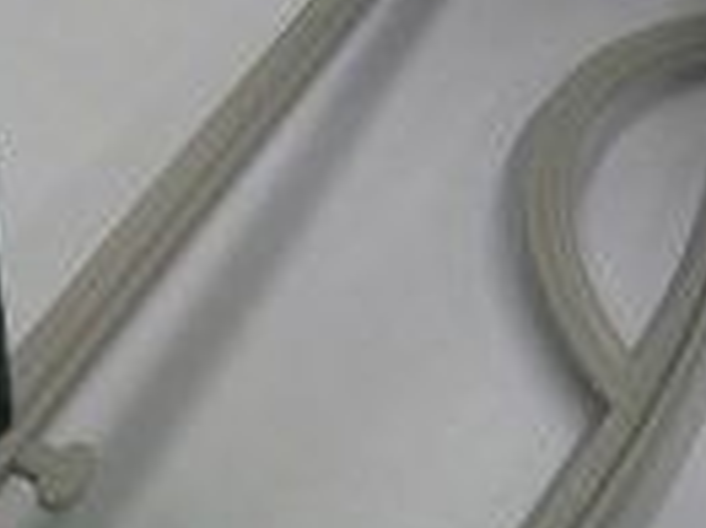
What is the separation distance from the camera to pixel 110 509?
19.5cm

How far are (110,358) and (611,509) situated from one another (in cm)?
9.0

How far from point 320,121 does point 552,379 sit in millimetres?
79

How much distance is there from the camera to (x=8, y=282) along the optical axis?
22.3 centimetres

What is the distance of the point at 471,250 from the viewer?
23.3 centimetres

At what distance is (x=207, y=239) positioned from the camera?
0.762ft

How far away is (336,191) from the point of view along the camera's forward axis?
241mm

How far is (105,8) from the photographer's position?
0.28 m

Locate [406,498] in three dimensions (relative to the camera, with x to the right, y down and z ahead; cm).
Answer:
(0.9, 3.8, 19.7)

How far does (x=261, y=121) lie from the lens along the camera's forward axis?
9.99 inches

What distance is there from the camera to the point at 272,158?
0.809ft

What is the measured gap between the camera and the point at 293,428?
20.6 centimetres

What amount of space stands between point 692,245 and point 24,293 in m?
0.13

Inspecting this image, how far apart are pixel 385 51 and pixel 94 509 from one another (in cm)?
12.6

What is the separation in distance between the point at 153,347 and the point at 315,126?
0.07m

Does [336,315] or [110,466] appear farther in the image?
[336,315]

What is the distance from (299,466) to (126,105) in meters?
0.10

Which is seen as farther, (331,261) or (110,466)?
(331,261)

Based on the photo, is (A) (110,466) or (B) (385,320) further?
(B) (385,320)

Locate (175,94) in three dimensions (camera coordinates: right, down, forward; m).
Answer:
(-0.038, -0.038, 0.259)

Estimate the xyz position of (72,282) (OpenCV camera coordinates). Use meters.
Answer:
(-0.051, 0.003, 0.224)
